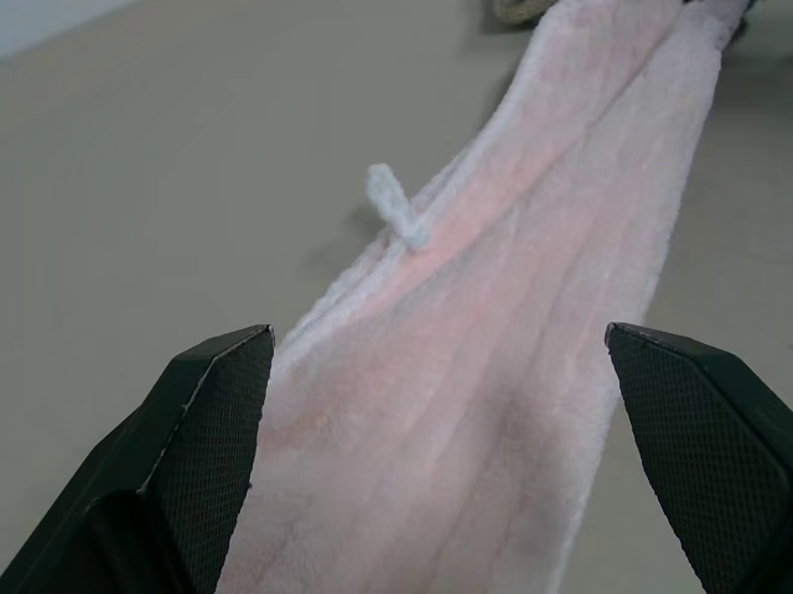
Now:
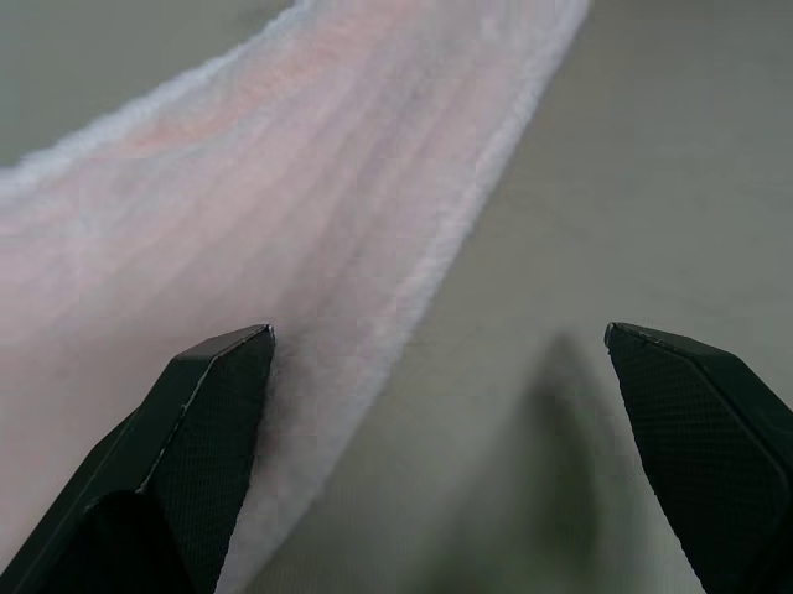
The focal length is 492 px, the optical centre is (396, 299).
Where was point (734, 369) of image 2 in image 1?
on the gripper
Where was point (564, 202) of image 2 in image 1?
hidden
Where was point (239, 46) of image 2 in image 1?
[324, 295]
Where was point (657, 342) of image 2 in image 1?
on the gripper
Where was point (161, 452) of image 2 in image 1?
on the gripper
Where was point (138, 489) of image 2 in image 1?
on the gripper
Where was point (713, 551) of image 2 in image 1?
on the gripper
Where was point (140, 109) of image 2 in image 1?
hidden
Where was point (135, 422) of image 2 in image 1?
on the gripper
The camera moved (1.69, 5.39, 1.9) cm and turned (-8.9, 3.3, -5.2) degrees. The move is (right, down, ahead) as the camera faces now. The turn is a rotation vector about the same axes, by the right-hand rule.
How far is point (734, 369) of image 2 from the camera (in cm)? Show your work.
Match in image 1: it moves with the camera, so can't triangulate
Depth by eye: about 7.1 cm
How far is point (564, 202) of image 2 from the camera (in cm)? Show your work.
Match in image 1: hidden, so can't triangulate
Depth by eye: about 13.0 cm
